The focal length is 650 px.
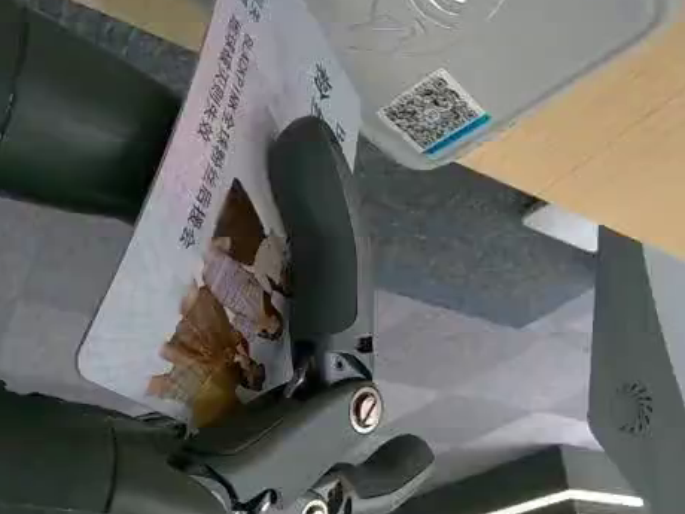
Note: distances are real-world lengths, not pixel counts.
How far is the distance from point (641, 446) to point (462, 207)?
0.64 m

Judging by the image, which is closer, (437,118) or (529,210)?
(437,118)

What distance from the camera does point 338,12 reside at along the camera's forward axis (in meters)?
0.15

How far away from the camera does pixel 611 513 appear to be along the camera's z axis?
315.5cm

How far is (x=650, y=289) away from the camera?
1.24 meters

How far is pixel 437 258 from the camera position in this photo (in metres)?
1.70

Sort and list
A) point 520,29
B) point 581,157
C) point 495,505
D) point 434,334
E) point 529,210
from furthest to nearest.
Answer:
point 495,505
point 434,334
point 529,210
point 581,157
point 520,29

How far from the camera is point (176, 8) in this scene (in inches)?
6.96

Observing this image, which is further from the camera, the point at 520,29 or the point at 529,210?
the point at 529,210

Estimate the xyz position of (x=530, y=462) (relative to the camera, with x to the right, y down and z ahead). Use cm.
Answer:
(97.1, 106.3, 330.6)

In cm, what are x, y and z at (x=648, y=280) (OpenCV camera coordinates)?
(58.6, 4.7, 125.3)

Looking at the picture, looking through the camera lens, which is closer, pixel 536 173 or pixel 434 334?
pixel 536 173

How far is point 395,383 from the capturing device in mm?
2383

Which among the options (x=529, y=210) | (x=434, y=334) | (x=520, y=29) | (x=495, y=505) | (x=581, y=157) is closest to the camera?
(x=520, y=29)

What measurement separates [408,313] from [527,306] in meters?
0.36

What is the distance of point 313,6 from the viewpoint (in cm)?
15.1

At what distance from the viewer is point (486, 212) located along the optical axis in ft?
5.09

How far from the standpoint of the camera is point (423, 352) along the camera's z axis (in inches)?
85.36

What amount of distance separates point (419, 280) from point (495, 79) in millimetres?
1630

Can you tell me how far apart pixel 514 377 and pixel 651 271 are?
1221 millimetres

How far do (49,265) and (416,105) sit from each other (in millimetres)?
1646

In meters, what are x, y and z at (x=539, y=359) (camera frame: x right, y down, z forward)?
(0.697, 0.366, 2.289)

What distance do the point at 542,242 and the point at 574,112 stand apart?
4.975ft
